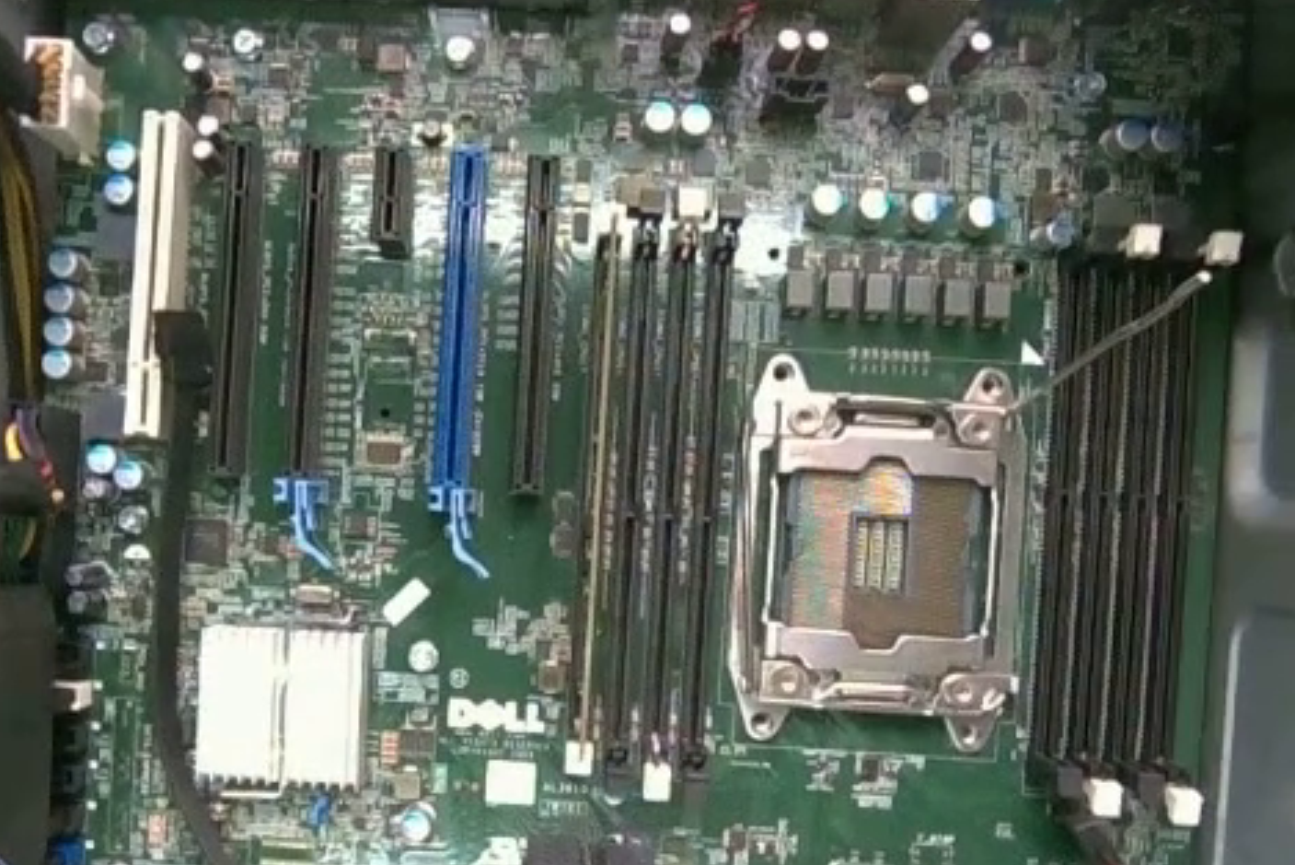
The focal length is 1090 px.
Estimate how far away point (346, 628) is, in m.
0.30
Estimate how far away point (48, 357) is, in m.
0.29
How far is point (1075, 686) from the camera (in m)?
0.29
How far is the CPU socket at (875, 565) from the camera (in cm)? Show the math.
Physical size ≈ 8.4 cm
Endpoints: (868, 712), (885, 397)
Size in pixels = √((885 - 868)² + (712 - 397)²) = 315 px
Distance = focal length · physical size / size in pixels = 1090 · 8.4 / 315 = 29.1 cm
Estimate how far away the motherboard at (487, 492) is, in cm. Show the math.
Physical size ≈ 30.4 cm
Endpoints: (86, 482), (1212, 512)
Size in pixels = √((1212 - 86)² + (512 - 482)²) = 1126 px
Distance = focal length · physical size / size in pixels = 1090 · 30.4 / 1126 = 29.4 cm
